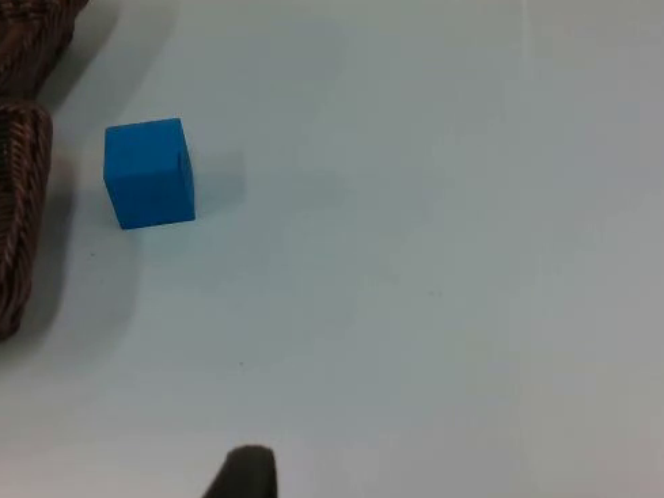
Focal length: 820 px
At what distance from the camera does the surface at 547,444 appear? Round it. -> 43 cm
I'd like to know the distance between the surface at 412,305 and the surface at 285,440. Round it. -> 12 cm
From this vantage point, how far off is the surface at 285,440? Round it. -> 44 cm
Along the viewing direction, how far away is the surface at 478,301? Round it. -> 50 cm
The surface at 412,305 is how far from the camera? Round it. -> 50 cm
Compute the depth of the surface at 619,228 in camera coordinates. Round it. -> 53 cm
